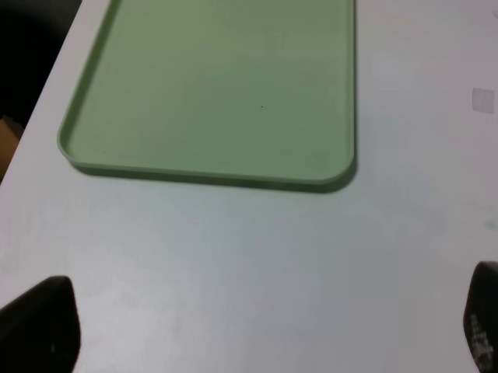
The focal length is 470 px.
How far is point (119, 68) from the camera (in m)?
0.471
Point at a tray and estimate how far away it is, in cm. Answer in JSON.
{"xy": [211, 94], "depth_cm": 45.4}
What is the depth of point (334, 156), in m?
0.417
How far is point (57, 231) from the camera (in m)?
0.385
